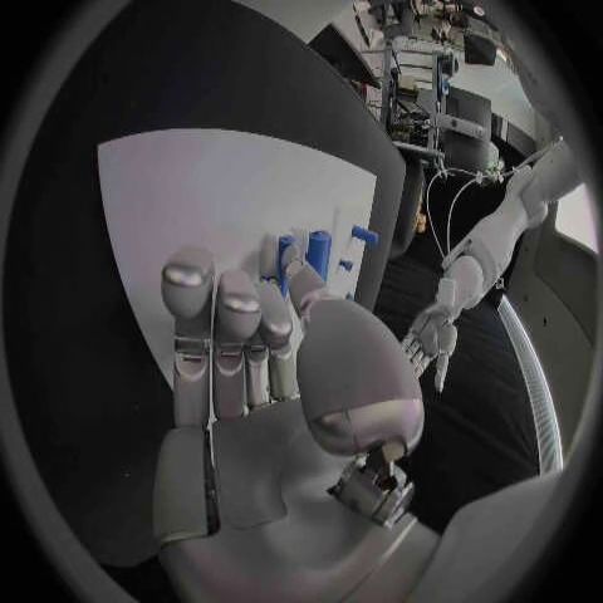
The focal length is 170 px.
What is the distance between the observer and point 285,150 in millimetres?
129

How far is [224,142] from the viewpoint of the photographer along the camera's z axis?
0.092 m

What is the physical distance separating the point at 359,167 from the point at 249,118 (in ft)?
0.674

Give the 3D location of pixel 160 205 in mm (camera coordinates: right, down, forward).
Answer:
(-83, -47, 78)

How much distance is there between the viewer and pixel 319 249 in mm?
162

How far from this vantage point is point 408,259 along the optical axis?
104.42 inches

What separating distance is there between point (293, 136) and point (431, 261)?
3272mm

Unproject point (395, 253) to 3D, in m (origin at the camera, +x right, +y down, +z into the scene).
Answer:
(0.828, -0.326, 1.269)

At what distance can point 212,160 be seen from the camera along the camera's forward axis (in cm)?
9.2

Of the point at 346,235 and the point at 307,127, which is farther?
the point at 346,235

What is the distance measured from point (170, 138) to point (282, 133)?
0.305 ft

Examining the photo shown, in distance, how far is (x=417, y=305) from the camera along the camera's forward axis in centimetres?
171.7

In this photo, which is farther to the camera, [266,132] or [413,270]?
[413,270]

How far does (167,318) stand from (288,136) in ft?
0.522

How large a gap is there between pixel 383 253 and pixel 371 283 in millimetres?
109

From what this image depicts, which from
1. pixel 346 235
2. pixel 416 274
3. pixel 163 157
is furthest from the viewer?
pixel 416 274

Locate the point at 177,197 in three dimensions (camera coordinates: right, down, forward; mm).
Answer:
(-75, -52, 85)

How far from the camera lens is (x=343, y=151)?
19.1 cm

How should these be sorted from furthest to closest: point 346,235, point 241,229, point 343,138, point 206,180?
point 346,235 > point 343,138 > point 241,229 > point 206,180

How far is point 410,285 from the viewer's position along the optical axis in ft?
6.678

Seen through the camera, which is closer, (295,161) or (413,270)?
(295,161)

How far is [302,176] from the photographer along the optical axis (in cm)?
15.5

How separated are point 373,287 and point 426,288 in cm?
212.3
